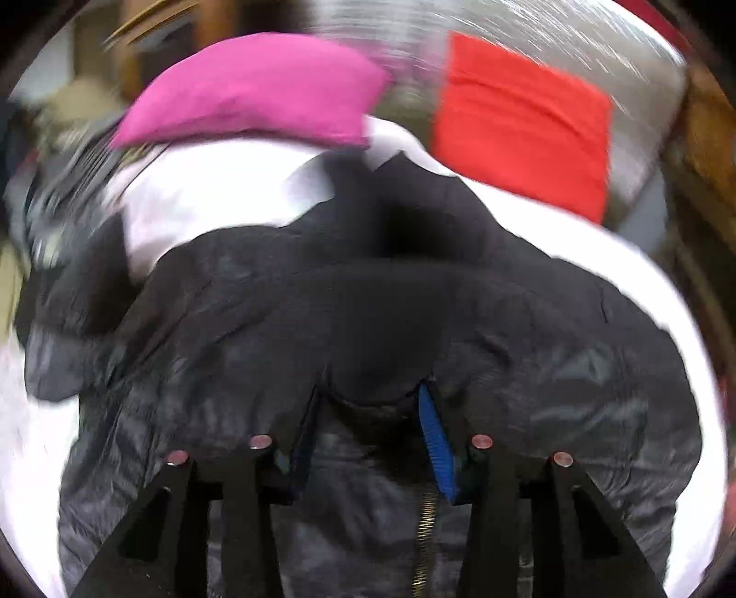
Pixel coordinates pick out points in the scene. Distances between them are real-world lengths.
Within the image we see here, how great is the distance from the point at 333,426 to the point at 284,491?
2.95 inches

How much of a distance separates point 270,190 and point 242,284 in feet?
0.45

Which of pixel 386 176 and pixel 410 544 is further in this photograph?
pixel 386 176

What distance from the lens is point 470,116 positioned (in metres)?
0.40

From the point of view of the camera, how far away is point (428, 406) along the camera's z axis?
102 millimetres

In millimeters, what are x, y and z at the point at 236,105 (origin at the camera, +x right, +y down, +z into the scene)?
(-142, -231, 219)

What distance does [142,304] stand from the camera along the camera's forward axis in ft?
0.54

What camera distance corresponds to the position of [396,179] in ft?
0.90

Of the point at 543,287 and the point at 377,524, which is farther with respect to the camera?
the point at 543,287

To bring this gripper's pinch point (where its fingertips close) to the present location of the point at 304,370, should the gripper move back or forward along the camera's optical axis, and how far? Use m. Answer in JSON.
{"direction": "forward", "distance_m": 0.036}

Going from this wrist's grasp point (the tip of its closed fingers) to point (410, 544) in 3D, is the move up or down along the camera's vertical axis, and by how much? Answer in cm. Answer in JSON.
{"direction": "down", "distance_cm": 8.0}

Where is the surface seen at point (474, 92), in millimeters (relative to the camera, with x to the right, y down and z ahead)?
(205, -431, 385)

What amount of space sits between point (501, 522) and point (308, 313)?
166 mm

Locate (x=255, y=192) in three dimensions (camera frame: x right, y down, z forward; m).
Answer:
(-0.127, -0.142, 0.283)

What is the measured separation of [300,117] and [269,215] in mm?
114

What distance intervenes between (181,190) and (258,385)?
0.31 metres

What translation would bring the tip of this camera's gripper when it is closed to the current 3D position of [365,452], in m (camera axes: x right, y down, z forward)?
(0.000, 0.036, 0.007)

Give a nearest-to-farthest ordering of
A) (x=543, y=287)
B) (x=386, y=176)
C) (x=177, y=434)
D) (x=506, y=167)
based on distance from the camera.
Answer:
1. (x=177, y=434)
2. (x=543, y=287)
3. (x=386, y=176)
4. (x=506, y=167)

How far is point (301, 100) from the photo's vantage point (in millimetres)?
224

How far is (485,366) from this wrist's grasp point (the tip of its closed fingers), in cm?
7.5

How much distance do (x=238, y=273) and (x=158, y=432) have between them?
0.14 metres

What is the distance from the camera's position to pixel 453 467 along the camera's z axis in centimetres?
6.9

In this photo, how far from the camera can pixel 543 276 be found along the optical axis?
0.751ft

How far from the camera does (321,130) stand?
0.771 ft

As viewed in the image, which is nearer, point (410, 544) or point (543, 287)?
point (410, 544)

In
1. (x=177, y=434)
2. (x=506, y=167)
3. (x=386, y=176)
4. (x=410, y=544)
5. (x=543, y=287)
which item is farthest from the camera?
(x=506, y=167)

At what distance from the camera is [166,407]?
0.456 feet
